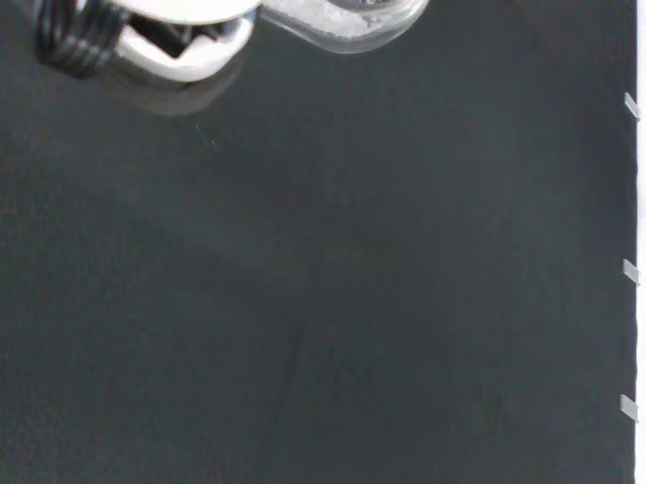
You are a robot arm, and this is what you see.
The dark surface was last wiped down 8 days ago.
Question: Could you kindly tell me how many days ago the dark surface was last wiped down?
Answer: It was last wiped down 8 days ago.

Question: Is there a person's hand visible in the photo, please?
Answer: No, there isn't a person's hand visible in the photo.

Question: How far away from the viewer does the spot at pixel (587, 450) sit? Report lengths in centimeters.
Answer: 62.2 cm

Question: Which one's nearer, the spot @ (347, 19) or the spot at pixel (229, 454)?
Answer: the spot at pixel (229, 454)

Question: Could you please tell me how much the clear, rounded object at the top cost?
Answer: I'm sorry, but I can't tell its price from the photo.

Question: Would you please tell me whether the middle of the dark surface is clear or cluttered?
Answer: The middle of the dark surface is clear.

